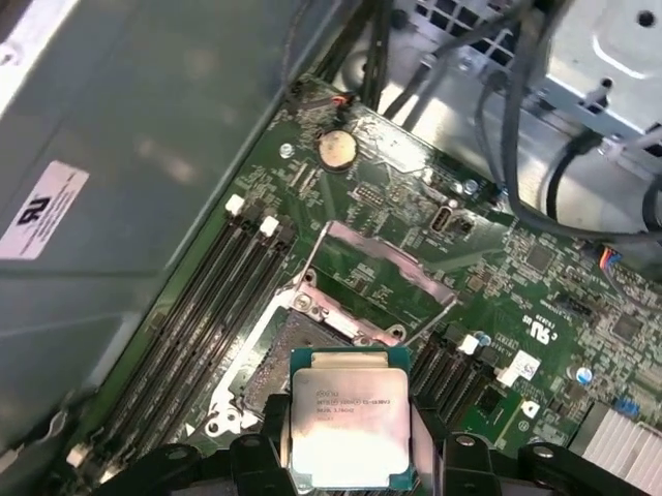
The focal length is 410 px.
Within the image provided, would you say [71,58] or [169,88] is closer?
[71,58]

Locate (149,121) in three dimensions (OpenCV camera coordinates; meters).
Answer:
(-0.058, -0.043, 0.133)

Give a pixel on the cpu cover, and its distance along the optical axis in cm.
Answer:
[357, 321], 20.6 cm

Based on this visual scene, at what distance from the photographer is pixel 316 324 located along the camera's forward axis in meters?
0.21

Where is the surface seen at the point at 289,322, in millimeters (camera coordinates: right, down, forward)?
(-21, 37, 214)

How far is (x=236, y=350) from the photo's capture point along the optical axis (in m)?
0.22

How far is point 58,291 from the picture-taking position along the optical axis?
140 millimetres

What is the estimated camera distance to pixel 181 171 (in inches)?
6.75

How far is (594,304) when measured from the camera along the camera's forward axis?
21.7cm

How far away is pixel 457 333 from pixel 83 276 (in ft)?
0.54

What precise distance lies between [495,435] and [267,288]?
5.56 inches

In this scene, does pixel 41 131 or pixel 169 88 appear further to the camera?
pixel 169 88

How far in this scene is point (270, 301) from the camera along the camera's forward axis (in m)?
0.22

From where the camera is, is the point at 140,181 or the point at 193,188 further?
the point at 193,188

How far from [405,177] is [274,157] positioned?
0.07m

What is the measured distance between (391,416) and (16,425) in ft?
0.51

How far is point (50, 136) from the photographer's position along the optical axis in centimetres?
9.9

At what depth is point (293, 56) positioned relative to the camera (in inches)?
8.17
